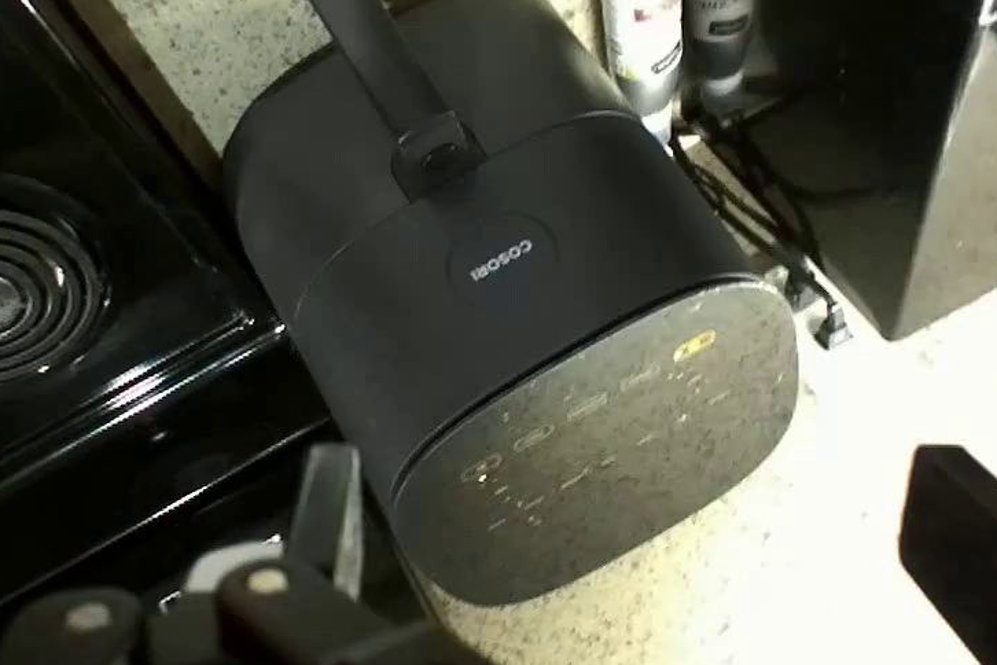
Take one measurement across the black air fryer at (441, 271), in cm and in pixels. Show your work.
Real size ≈ 23.0 cm
Endpoints: (297, 348), (664, 152)
Size in the image = √((664 − 297)² + (348 − 152)²) = 416 px
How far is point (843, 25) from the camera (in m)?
0.551
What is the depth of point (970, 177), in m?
0.529
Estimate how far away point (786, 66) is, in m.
0.646
